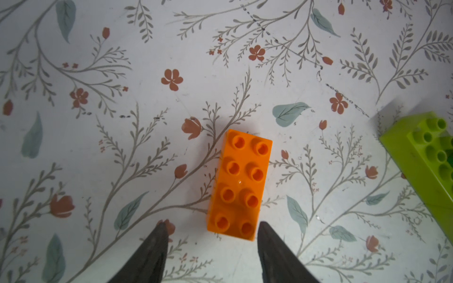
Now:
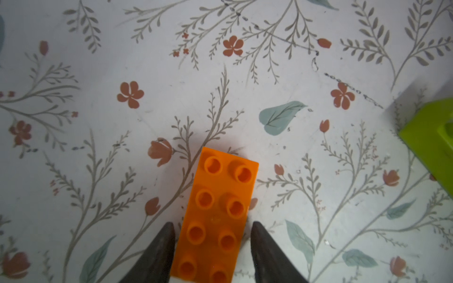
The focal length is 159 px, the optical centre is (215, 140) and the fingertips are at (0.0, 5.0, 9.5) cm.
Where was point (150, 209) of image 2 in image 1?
[179, 173]
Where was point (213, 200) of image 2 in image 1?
[240, 168]
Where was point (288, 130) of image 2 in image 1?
[294, 124]
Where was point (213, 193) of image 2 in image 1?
[240, 163]
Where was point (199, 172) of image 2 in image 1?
[227, 147]
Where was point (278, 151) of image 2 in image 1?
[285, 140]
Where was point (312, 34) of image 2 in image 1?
[319, 52]
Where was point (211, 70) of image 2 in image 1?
[238, 69]
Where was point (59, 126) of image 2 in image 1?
[111, 97]
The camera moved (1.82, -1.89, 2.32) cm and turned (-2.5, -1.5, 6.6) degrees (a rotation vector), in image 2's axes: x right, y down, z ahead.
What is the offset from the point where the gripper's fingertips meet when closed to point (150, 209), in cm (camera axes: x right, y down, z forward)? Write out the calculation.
In image 1: (179, 173)
Lens distortion: small
Corrected for the turn = (179, 173) rotated by (2.5, 1.5, -6.6) degrees = (187, 169)
Shift in y = 169 - 209 = -40 px
Pixels from centre = 169 - 140 = 29 px
Depth = (focal length * move down - pixels from centre * move ahead) / shift = (159 * (-1.89) - 29 * 2.32) / (-40) = (-300.51 - 67.28) / (-40) = -367.79 / (-40) = 9.2 cm
Right of the camera: about -3.8 cm
Down from the camera: about 3.8 cm
Offset = (right, down, depth) - fingertips = (-3.8, 3.8, 9.2) - (0.0, 5.0, 9.5) = (-3.8, -1.2, -0.3) cm
Between the fingers? maybe
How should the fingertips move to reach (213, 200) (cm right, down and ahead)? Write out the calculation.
In image 1: (240, 168)
Lens distortion: small
Corrected for the turn = (240, 168) rotated by (2.5, 1.5, -6.6) degrees = (247, 158)
Shift in y = 158 - 200 = -42 px
Pixels from centre = 158 - 140 = 18 px
Depth = (focal length * move down - pixels from centre * move ahead) / shift = (159 * (-1.89) - 18 * 2.32) / (-42) = (-300.51 - 41.76) / (-42) = -342.27 / (-42) = 8.1 cm
Right of the camera: about -0.1 cm
Down from the camera: about 2.9 cm
Offset = (right, down, depth) - fingertips = (-0.1, 2.9, 8.1) - (0.0, 5.0, 9.5) = (-0.1, -2.1, -1.4) cm
Between the fingers? no
